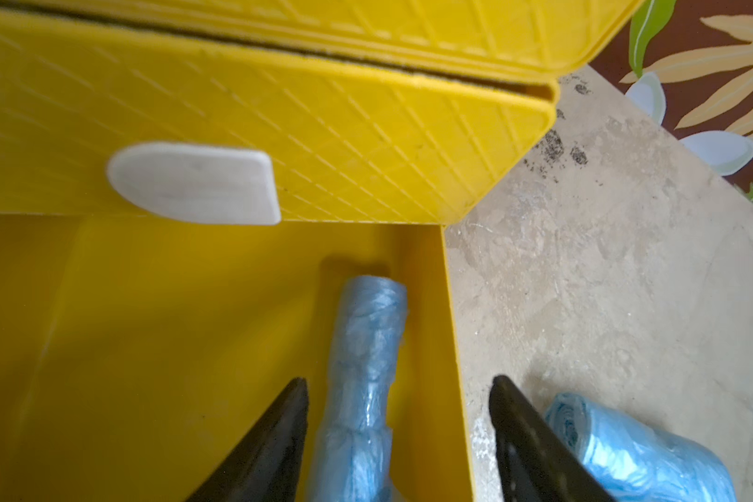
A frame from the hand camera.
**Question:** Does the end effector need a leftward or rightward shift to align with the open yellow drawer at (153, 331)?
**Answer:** left

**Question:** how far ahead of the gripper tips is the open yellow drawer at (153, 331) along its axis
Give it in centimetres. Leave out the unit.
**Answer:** 5.3

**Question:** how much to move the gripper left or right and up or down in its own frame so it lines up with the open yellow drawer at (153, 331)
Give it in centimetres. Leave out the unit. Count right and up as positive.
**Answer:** -12.5, -3.0

